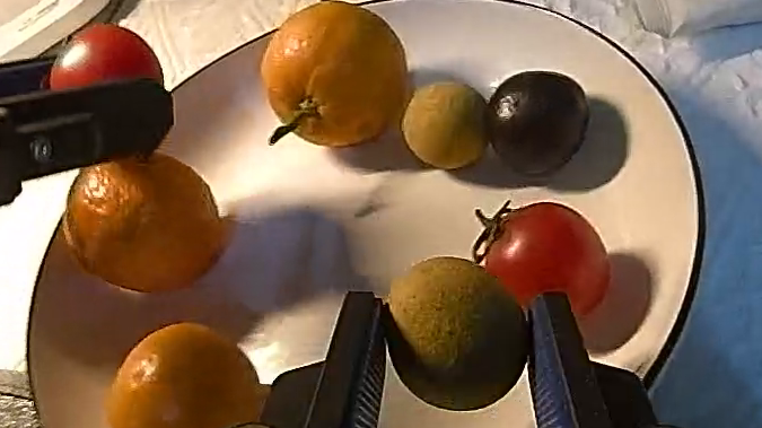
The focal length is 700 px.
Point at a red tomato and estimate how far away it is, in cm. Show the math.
Position in the image: (541, 249)
Endpoints: (481, 242), (609, 268)
Apparent span = √((609 - 481)² + (268 - 242)²) = 131 px
Physical span ≈ 2.8 cm
Distance = focal length · physical span / apparent span = 700 · 2.8 / 131 = 15.0 cm
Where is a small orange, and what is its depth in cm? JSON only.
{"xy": [183, 386], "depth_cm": 13.0}
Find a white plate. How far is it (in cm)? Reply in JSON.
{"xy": [327, 224], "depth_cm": 19.5}
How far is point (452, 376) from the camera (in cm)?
11.1
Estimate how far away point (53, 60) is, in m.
0.175
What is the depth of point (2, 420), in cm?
16.5
